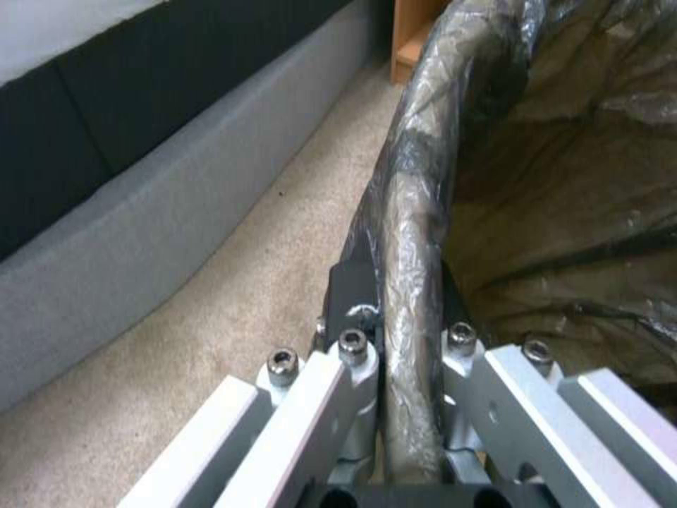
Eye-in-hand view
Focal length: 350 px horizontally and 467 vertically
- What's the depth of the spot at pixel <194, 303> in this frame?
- The camera sees the spot at pixel <194, 303> at a depth of 22.9 in.
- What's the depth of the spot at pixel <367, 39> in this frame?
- The camera sees the spot at pixel <367, 39> at a depth of 35.7 in.
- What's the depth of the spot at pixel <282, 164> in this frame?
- The camera sees the spot at pixel <282, 164> at a depth of 29.1 in.
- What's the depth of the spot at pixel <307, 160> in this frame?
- The camera sees the spot at pixel <307, 160> at a depth of 30.1 in.
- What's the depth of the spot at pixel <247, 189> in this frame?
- The camera sees the spot at pixel <247, 189> at a depth of 25.9 in.
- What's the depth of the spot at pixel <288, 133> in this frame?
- The camera sees the spot at pixel <288, 133> at a depth of 28.4 in.
